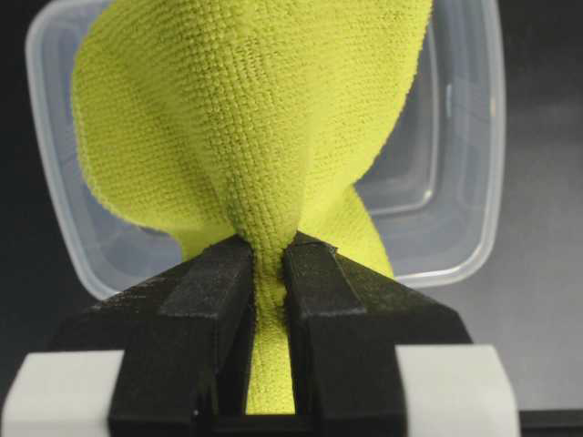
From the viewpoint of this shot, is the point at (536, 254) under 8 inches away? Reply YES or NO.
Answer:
NO.
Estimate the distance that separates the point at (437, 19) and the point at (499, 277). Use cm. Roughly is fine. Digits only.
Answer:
16
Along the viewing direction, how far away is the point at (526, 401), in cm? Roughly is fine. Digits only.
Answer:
39
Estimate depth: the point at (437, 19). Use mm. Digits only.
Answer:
311
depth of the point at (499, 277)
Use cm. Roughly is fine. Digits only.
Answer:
36
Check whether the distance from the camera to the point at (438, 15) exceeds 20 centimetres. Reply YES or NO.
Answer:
YES.
